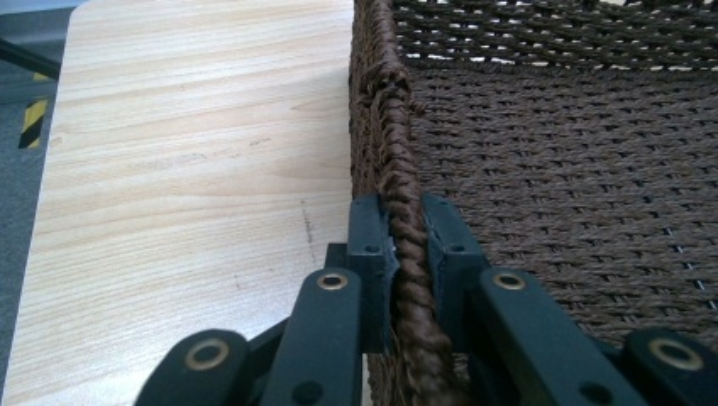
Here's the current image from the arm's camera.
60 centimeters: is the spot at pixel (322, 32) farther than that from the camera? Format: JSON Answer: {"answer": false}
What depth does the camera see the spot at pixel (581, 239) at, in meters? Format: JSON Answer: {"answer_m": 0.198}
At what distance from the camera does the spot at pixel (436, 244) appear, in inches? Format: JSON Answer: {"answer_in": 3.2}
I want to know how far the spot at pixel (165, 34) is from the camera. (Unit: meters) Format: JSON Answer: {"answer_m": 0.309}
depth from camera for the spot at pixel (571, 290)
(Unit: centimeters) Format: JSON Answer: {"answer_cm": 18.1}
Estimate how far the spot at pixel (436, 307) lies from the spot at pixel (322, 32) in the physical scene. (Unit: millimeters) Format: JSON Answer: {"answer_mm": 301}
